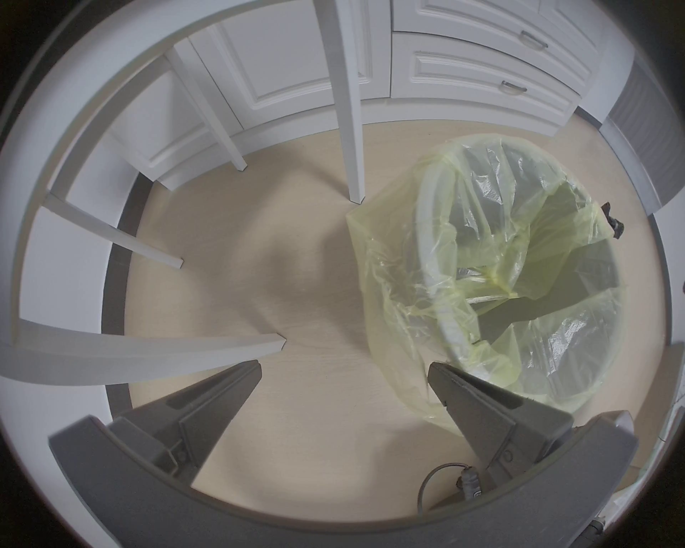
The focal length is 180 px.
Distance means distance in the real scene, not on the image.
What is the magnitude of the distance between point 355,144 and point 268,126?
0.357m

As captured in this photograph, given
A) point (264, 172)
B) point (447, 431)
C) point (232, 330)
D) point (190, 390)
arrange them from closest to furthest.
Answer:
point (190, 390), point (447, 431), point (232, 330), point (264, 172)

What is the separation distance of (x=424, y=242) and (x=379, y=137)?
19.56 inches

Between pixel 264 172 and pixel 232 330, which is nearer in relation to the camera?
pixel 232 330

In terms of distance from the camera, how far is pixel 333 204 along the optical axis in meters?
0.386

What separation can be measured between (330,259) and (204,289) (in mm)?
309

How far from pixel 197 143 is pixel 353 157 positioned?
19.01 inches

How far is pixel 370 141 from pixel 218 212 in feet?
1.488

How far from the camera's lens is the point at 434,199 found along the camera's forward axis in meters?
0.102

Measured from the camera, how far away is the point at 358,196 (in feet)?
1.152

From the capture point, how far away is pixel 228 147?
37.5cm

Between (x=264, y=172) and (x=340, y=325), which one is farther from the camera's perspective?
(x=264, y=172)

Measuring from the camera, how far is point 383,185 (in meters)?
0.387

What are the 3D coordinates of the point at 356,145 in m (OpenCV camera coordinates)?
(0.021, -0.189, 0.238)

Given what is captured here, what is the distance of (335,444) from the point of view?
26.4cm

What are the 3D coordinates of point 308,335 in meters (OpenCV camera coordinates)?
(-0.061, 0.109, 0.323)

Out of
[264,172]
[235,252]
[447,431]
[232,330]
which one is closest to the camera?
[447,431]

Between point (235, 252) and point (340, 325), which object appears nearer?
point (340, 325)

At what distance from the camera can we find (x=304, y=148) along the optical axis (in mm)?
450

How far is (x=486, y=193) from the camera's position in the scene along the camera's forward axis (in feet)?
0.437

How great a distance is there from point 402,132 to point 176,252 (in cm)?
73.2

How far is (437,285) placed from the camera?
0.089 m

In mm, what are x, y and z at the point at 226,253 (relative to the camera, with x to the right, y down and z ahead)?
(-273, -51, 392)
